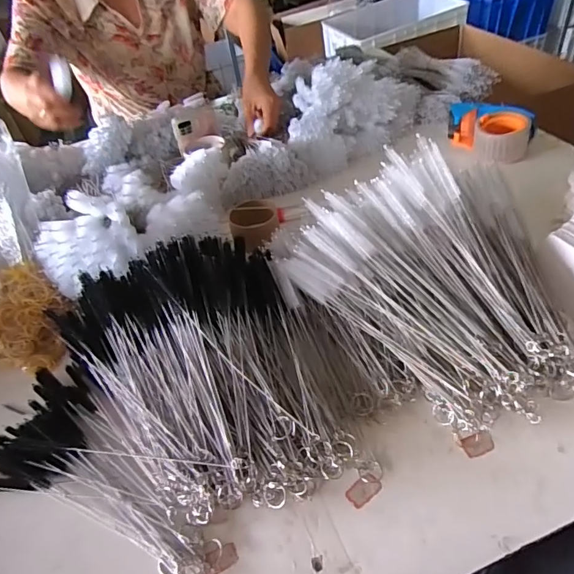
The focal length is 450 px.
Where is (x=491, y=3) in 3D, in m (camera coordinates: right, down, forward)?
(0.881, -1.195, 2.094)

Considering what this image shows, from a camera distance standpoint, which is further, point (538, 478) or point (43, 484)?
point (43, 484)

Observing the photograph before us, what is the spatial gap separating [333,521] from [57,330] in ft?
1.27

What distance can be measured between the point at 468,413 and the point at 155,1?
1.01m

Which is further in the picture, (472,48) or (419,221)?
(472,48)

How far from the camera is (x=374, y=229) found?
592mm

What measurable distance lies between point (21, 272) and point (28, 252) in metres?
0.03

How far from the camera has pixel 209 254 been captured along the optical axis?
57.9 cm

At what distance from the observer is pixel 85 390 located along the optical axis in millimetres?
555

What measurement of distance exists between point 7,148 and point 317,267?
44.0 cm

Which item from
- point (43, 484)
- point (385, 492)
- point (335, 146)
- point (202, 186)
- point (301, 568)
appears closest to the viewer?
point (301, 568)

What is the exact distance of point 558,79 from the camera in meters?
1.27

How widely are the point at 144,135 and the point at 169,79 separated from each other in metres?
0.23

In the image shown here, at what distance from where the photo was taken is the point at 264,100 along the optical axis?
86.2 cm

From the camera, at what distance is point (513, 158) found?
0.81 meters

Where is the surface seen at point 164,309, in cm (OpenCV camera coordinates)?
(-14.5, 3.1, 53.2)

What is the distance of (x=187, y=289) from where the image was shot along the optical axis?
21.16 inches

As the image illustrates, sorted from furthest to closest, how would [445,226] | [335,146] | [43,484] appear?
1. [335,146]
2. [445,226]
3. [43,484]

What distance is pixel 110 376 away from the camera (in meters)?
0.52

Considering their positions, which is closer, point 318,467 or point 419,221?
point 318,467

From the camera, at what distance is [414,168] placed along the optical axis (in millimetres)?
600

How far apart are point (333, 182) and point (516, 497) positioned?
2.184 feet

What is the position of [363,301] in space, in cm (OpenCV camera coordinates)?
(9.5, 2.2, 55.2)
